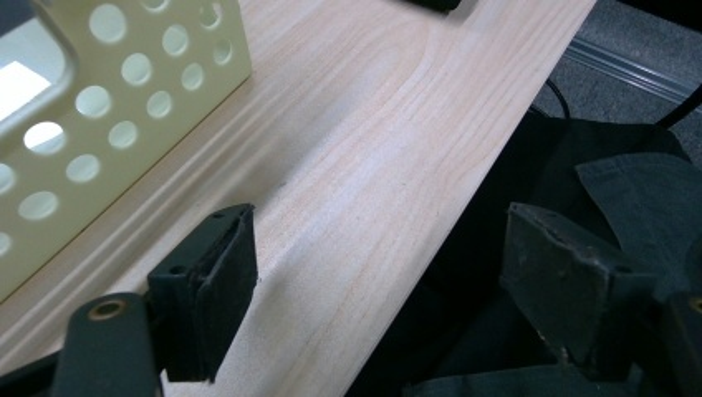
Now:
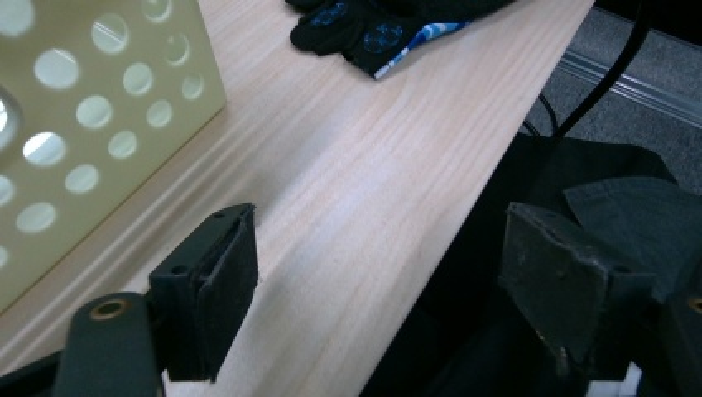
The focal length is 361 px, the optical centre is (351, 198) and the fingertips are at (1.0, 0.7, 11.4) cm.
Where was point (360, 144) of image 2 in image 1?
[380, 112]
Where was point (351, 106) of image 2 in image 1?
[371, 77]
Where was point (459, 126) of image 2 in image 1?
[476, 96]
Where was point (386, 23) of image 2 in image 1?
out of view
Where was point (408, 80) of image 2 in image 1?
[426, 52]
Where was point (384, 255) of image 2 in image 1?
[395, 228]
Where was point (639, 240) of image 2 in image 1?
[651, 214]
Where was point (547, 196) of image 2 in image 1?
[559, 172]
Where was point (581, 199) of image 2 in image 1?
[593, 174]
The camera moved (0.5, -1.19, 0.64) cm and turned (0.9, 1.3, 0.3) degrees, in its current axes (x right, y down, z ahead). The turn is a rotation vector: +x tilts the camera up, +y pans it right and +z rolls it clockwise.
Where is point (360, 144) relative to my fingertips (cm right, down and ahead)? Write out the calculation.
Same point in image 1: (380, 112)
Lens distortion: small
With the camera's turn undone = (380, 112) rotated by (-0.9, -1.3, -0.3) degrees = (371, 118)
Parallax in y = 118 − 144 = -26 px
Pixels from centre = 118 − 198 = -80 px
Depth = (focal length × move down − pixels from centre × move ahead) / parallax = (361 × (-1.19) − (-80) × 0.64) / (-26) = (-429.59 − (-51.2)) / (-26) = -378.39 / (-26) = 14.6 cm
Right of the camera = (x − centre x) × depth / focal length = (360 − 351) × 14.6 / 361 = 0.4 cm
Down from the camera = (y − centre y) × depth / focal length = (144 − 198) × 14.6 / 361 = -2.2 cm
From the fingertips = (right, down, depth) − fingertips = (0.4, -2.2, 14.6) − (1.0, 0.7, 11.4) = (-0.6, -2.9, 3.2) cm
Is that point where the fingertips would close? no
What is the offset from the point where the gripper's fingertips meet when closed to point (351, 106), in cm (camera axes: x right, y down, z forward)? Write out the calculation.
Same point in image 1: (371, 77)
Lens distortion: small
With the camera's turn undone = (371, 77) rotated by (-0.9, -1.3, -0.3) degrees = (362, 83)
Parallax in y = 83 − 106 = -23 px
Pixels from centre = 83 − 198 = -115 px
Depth = (focal length × move down − pixels from centre × move ahead) / parallax = (361 × (-1.19) − (-115) × 0.64) / (-23) = (-429.59 − (-73.6)) / (-23) = -355.99 / (-23) = 15.5 cm
Right of the camera = (x − centre x) × depth / focal length = (351 − 351) × 15.5 / 361 = 0.0 cm
Down from the camera = (y − centre y) × depth / focal length = (106 − 198) × 15.5 / 361 = -4.0 cm
From the fingertips = (right, down, depth) − fingertips = (0.0, -4.0, 15.5) − (1.0, 0.7, 11.4) = (-1.0, -4.7, 4.1) cm
Is that point where the fingertips would close? no
